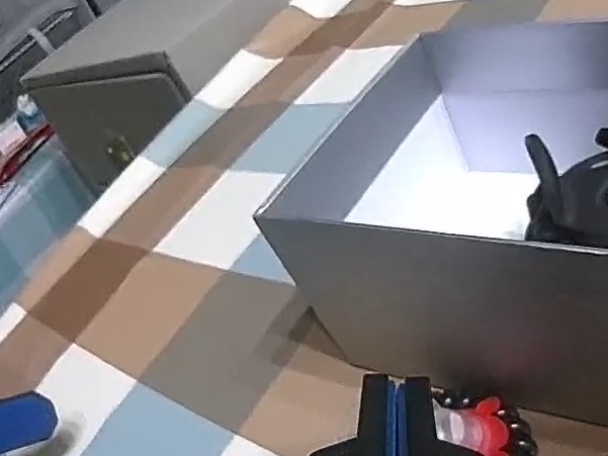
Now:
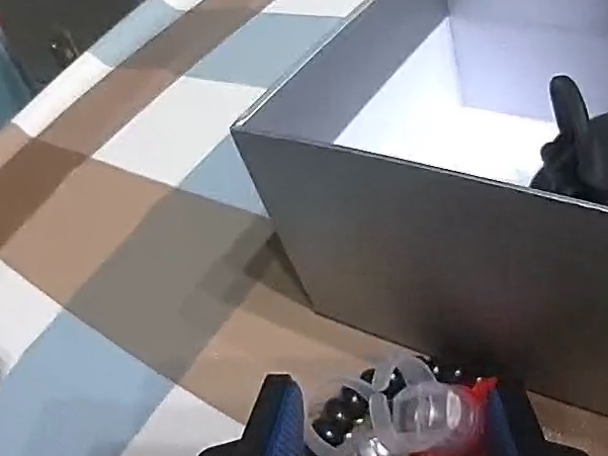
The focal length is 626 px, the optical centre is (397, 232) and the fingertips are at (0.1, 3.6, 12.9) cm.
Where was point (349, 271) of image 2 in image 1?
[370, 327]
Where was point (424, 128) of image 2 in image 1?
[432, 195]
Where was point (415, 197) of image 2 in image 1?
[415, 259]
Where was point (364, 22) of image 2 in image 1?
[362, 111]
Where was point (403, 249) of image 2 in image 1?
[411, 303]
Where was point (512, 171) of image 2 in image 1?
[507, 223]
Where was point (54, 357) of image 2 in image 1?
[130, 422]
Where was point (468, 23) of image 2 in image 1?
[459, 97]
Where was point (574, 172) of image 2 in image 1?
[549, 218]
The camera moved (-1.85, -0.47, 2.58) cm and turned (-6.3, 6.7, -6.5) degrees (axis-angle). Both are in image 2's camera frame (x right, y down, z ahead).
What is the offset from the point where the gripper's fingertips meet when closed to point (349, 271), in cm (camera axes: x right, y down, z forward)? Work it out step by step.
In image 1: (370, 327)
Lens distortion: small
Corrected for the turn = (370, 327) rotated by (6.3, -6.7, 6.5) degrees = (290, 250)
Shift in x = 290 - 349 = -59 px
Pixels from centre = 290 - 397 = -107 px
Depth = (focal length * move right - pixels from centre * move ahead) / shift = (626 * (-1.85) - (-107) * 2.58) / (-59) = (-1158.1 - (-276.06)) / (-59) = -882.04 / (-59) = 14.9 cm
Right of the camera = (x - centre x) * depth / focal length = (349 - 397) * 14.9 / 626 = -1.1 cm
Down from the camera = (y - centre y) * depth / focal length = (271 - 232) * 14.9 / 626 = 0.9 cm
Offset = (right, down, depth) - fingertips = (-1.1, 0.9, 14.9) - (0.1, 3.6, 12.9) = (-1.2, -2.7, 2.0) cm
Between the fingers? no
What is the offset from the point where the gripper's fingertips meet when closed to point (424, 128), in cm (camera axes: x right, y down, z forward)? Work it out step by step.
In image 1: (432, 195)
Lens distortion: small
Corrected for the turn = (432, 195) rotated by (6.3, -6.7, 6.5) degrees = (367, 125)
Shift in x = 367 - 424 = -57 px
Pixels from centre = 367 - 397 = -30 px
Depth = (focal length * move right - pixels from centre * move ahead) / shift = (626 * (-1.85) - (-30) * 2.58) / (-57) = (-1158.1 - (-77.4)) / (-57) = -1080.7 / (-57) = 19.0 cm
Right of the camera = (x - centre x) * depth / focal length = (424 - 397) * 19.0 / 626 = 0.8 cm
Down from the camera = (y - centre y) * depth / focal length = (128 - 232) * 19.0 / 626 = -3.2 cm
Offset = (right, down, depth) - fingertips = (0.8, -3.2, 19.0) - (0.1, 3.6, 12.9) = (0.7, -6.8, 6.1) cm
Between the fingers? no
